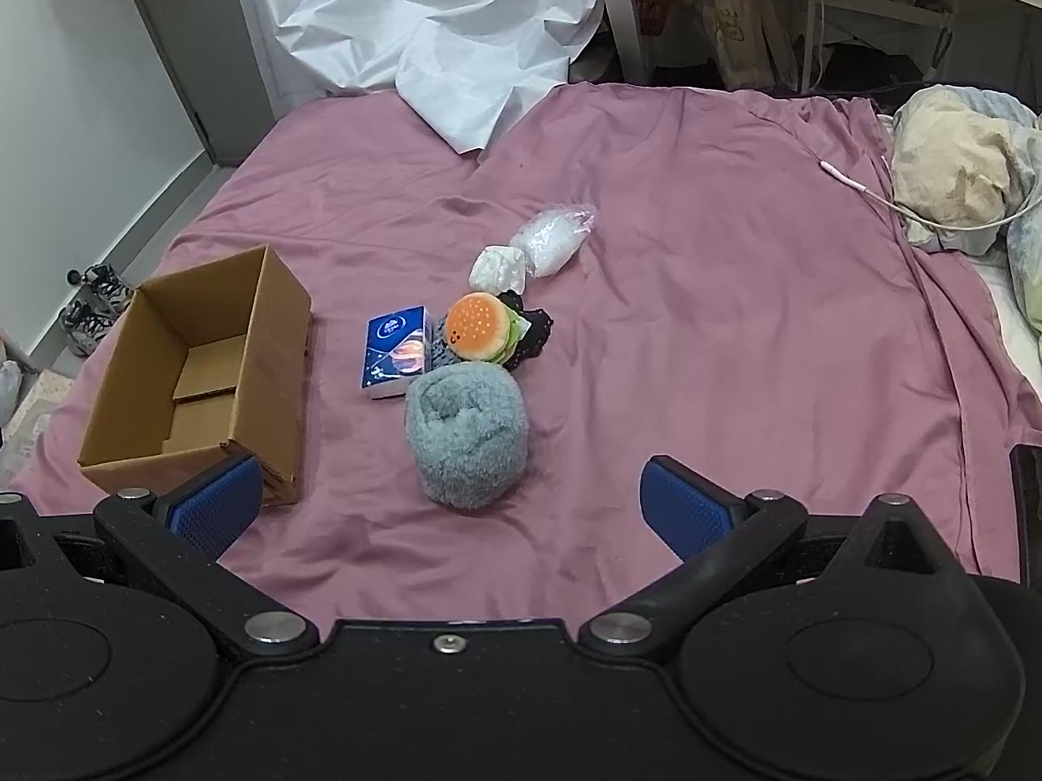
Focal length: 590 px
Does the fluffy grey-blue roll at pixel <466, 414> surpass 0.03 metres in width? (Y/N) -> Y
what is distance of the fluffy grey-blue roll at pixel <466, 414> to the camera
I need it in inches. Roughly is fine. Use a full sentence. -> The fluffy grey-blue roll at pixel <466, 414> is at a depth of 14 inches.
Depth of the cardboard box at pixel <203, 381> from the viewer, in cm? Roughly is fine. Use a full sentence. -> The cardboard box at pixel <203, 381> has a depth from the camera of 54 centimetres.
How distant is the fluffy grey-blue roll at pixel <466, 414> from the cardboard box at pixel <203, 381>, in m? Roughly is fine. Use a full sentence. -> The straight-line distance between the cardboard box at pixel <203, 381> and the fluffy grey-blue roll at pixel <466, 414> is 0.31 metres.
